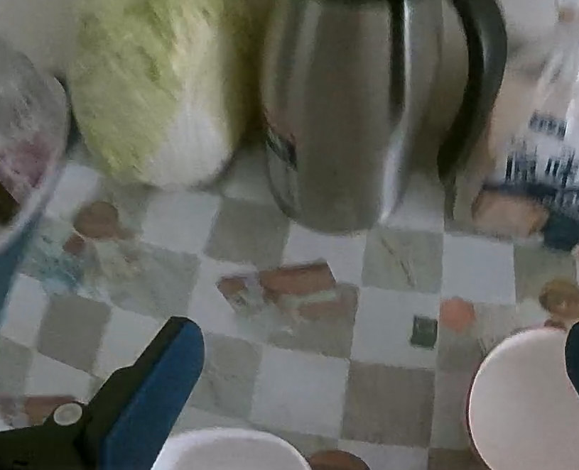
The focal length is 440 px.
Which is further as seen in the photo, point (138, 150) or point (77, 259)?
point (77, 259)

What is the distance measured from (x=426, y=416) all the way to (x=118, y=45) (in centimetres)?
33.1

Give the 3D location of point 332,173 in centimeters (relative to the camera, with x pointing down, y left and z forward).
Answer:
(-4.4, -3.1, 31.1)

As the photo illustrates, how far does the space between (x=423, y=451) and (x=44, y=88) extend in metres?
0.502

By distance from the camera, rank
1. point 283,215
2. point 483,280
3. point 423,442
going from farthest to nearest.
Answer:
1. point 283,215
2. point 483,280
3. point 423,442

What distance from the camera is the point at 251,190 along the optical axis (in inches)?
15.76

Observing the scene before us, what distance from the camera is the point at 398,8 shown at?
0.204 metres

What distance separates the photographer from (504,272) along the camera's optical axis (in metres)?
0.345

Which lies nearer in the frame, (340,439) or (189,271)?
(340,439)

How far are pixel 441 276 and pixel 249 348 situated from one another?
168mm

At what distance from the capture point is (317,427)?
0.299m

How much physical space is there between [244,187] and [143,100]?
0.151 m

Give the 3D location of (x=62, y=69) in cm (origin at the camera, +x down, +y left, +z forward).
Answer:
(-19.1, 29.2, 46.3)

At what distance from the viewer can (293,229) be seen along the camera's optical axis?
0.379 m

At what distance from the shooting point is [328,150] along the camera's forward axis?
293 millimetres

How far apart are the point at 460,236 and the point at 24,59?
0.475 metres

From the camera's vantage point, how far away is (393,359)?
0.319 m

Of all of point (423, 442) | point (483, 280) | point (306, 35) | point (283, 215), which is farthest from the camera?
point (283, 215)

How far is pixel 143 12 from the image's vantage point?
231 mm

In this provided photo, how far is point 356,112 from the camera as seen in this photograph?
0.264 m

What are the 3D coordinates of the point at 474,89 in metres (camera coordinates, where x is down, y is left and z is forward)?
(-0.071, -0.088, 0.188)

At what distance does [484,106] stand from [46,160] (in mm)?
421

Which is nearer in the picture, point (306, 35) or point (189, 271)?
point (306, 35)
